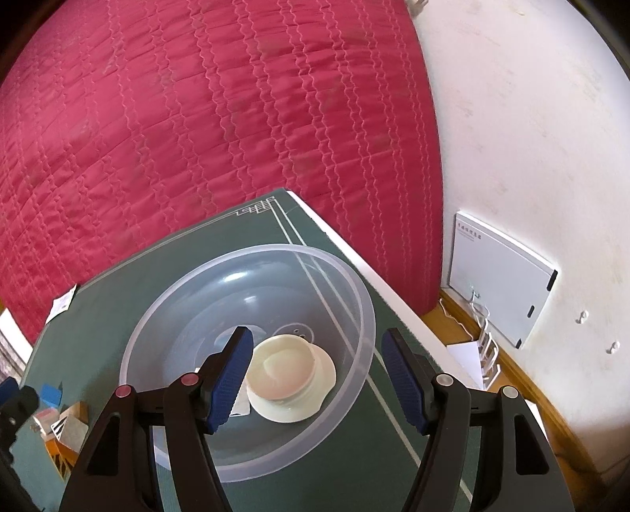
The distance between the lens and pixel column 350, row 149 is 0.56 m.
The Euclidean distance from pixel column 520, row 325 to pixel column 265, row 304 measures 0.76 m.
In terms of distance to the camera, between pixel column 520, row 325 and pixel column 463, row 289 the larger belongs to pixel column 463, row 289.
Seen from the camera, pixel column 386, row 341 lies at a depth of 0.10 m.
Pixel column 233, row 345 sits 0.10 m from the camera.
In this image, the depth of pixel column 265, row 304 is roughly 0.23 m.
